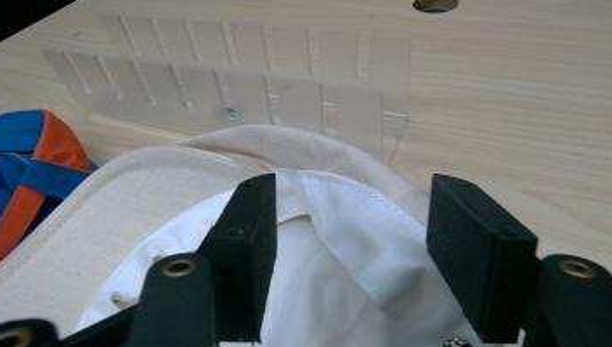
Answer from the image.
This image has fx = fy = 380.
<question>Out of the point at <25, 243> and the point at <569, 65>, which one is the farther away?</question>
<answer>The point at <569, 65></answer>
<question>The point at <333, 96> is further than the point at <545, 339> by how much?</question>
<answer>About 16 cm</answer>
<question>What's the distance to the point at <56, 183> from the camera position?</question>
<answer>About 24 cm</answer>
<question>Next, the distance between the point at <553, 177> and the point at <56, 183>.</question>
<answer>About 31 cm</answer>
